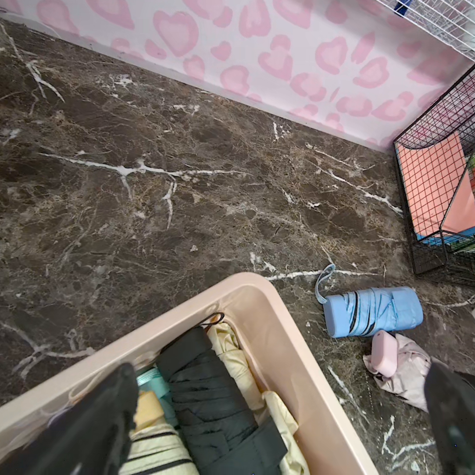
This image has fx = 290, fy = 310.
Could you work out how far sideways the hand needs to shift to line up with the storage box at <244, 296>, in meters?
0.033 m to the left.
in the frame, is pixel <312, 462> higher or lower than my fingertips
Lower.
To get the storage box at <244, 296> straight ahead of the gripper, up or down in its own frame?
Down.
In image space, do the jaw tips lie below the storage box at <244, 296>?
Yes.
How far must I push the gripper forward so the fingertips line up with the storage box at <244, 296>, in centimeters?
~15.0 cm.
